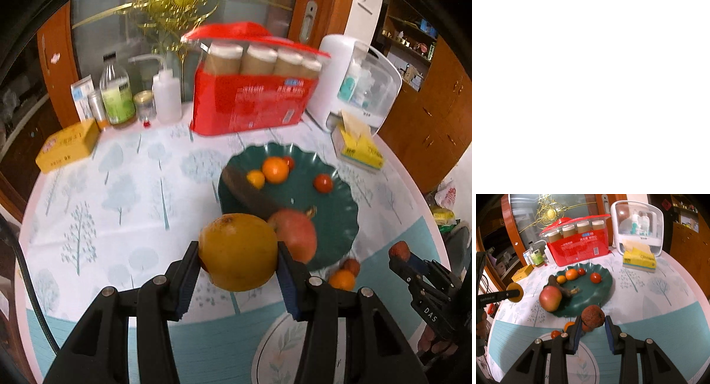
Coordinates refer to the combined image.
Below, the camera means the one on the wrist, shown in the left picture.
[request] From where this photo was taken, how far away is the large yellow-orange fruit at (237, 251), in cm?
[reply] 9.3cm
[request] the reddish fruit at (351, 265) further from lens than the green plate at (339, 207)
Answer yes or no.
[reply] no
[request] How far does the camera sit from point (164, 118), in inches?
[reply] 14.6in
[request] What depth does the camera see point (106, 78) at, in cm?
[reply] 25.3cm
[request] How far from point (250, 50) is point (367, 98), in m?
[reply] 0.362m
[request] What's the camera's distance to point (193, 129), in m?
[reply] 0.360m
